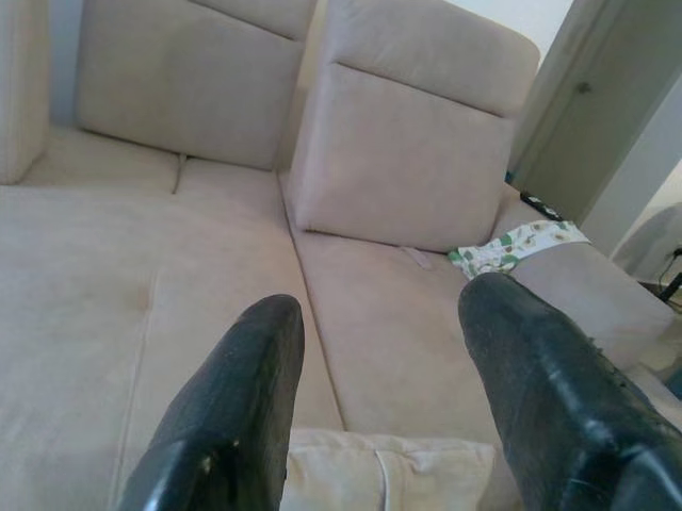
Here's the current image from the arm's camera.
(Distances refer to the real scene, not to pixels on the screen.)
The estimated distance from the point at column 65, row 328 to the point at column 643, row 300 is 111.4 centimeters.
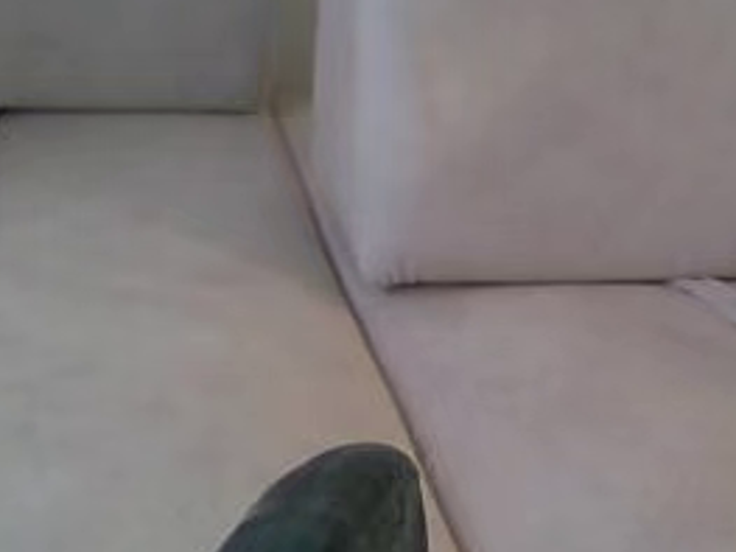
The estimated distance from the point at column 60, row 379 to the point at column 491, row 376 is 30.4 centimeters.
